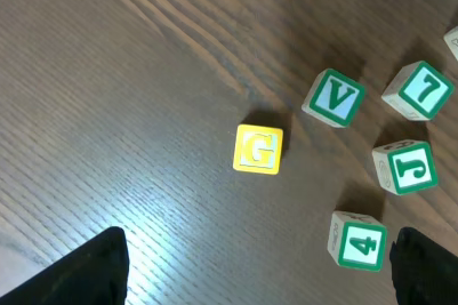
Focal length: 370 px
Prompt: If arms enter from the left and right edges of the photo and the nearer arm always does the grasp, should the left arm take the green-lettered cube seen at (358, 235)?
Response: No.

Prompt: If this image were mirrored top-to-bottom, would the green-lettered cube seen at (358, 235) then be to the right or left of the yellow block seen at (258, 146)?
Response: Right.

